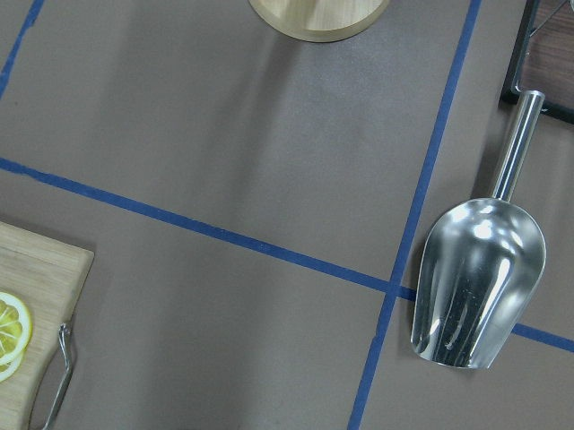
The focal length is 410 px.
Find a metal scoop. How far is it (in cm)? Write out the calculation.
Position in the image: (485, 250)
Edges: (450, 209), (544, 256)
Span in pixels = sqrt((544 - 450)^2 + (256 - 209)^2) = 105 px
True span ≈ 8.1 cm
Depth = focal length * true span / span in pixels = 410 * 8.1 / 105 = 31.6 cm
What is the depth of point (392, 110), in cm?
38.6
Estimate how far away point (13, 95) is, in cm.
37.9
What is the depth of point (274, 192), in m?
0.374
